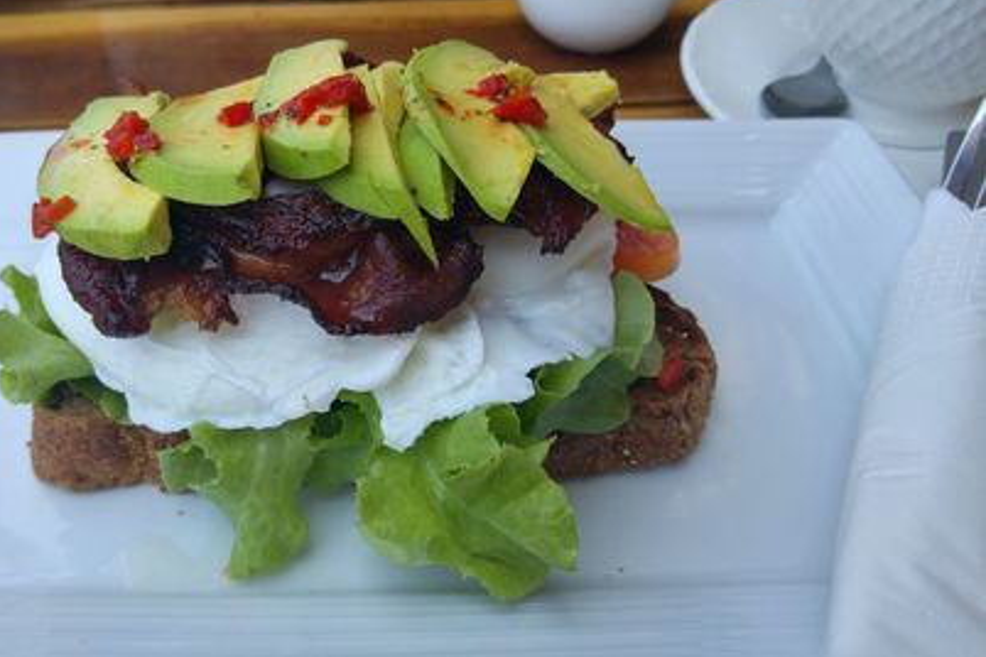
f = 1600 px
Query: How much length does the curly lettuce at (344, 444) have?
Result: around 119 millimetres
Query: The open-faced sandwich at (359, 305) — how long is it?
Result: around 134 millimetres
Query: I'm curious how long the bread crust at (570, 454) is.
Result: around 139 millimetres
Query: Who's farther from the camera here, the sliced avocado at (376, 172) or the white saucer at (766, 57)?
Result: the white saucer
